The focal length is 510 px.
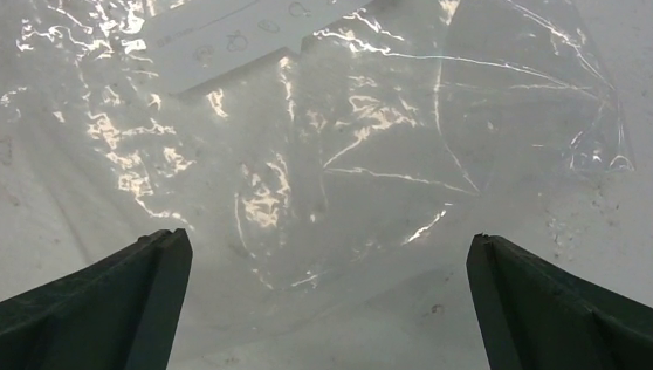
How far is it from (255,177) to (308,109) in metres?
0.042

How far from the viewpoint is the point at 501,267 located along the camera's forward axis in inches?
4.82

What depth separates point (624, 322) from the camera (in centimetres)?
7.9

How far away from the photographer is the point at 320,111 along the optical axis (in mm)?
249

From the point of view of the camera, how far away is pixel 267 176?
249 millimetres

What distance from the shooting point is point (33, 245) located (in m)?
0.247

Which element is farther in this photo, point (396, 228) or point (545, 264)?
point (396, 228)

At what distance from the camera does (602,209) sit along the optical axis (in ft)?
0.834

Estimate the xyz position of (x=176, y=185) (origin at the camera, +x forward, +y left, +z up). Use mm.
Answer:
(248, 73, 0)

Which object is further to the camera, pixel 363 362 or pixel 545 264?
pixel 363 362

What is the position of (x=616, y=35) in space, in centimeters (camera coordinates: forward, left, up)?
(25.1, -14.7, 7.6)

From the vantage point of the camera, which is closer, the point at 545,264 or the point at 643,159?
the point at 545,264

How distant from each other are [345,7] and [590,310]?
0.648 ft

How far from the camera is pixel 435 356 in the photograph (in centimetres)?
25.4

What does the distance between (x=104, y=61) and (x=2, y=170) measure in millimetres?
71

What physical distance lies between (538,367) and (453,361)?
0.539ft

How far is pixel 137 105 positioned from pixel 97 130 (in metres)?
0.022

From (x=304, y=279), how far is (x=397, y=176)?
0.224 feet

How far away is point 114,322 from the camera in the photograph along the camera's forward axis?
0.102m

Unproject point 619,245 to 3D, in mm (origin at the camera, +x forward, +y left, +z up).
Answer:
(255, -150, -31)

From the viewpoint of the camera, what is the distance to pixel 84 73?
0.803ft
